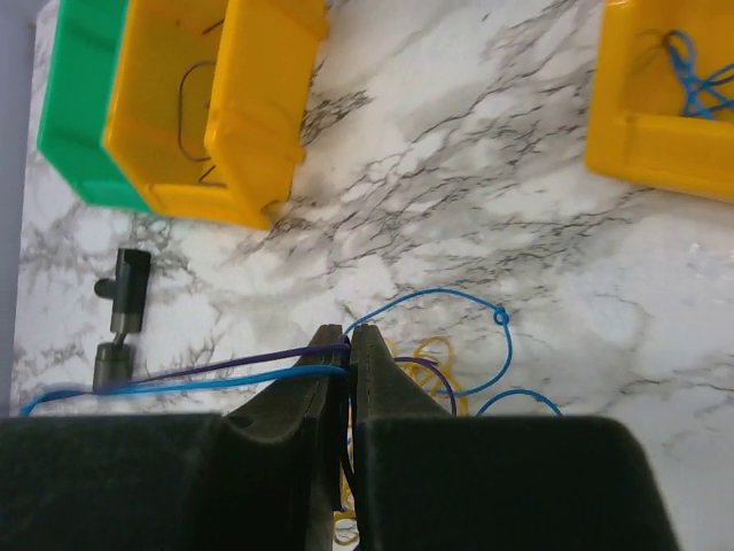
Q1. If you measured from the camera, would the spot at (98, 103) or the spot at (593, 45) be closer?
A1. The spot at (593, 45), it seems.

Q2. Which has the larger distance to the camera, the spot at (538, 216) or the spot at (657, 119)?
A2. The spot at (538, 216) sits farther back.

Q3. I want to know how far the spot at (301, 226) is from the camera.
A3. That's 0.312m.

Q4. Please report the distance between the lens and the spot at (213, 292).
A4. Roughly 0.356m.

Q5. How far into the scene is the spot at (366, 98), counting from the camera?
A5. 0.291m from the camera.

